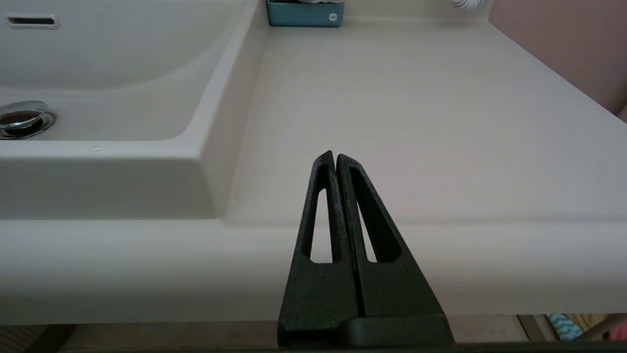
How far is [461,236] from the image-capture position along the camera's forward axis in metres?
0.189

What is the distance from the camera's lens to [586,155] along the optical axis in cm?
26.6

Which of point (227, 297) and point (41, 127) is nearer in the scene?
point (227, 297)

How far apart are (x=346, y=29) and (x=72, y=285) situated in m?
0.429

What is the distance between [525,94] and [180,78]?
0.412 metres

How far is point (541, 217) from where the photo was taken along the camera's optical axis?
218 millimetres

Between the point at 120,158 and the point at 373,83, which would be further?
the point at 373,83

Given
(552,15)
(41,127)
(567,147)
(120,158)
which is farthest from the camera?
(552,15)

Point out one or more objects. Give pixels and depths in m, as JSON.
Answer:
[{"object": "chrome drain plug", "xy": [22, 118], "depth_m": 0.351}]

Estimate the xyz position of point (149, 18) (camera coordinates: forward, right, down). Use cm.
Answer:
(40.4, -21.5, -20.6)

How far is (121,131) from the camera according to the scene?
0.345 meters

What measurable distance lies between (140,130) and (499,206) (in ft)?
1.155

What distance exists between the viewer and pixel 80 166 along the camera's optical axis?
0.173 meters

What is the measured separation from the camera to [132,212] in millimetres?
195

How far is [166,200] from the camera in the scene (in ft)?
0.628

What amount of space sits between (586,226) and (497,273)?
72 mm

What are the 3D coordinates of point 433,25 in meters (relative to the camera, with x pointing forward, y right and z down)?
(0.468, 0.177, -0.229)

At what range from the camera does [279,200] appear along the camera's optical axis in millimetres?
226
